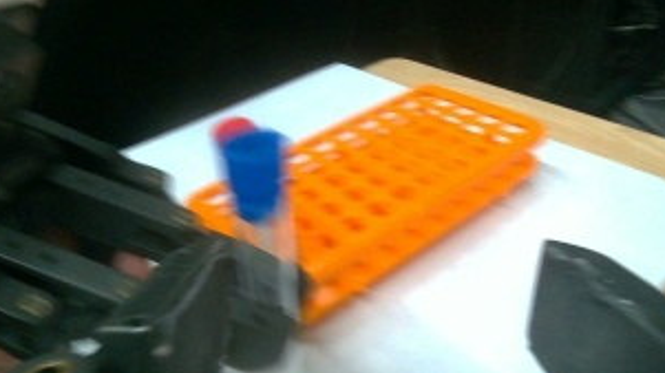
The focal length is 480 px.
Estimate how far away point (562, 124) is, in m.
0.472
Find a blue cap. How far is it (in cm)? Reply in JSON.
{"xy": [252, 151], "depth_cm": 11.0}
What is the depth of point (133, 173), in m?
0.168
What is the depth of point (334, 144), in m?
0.361
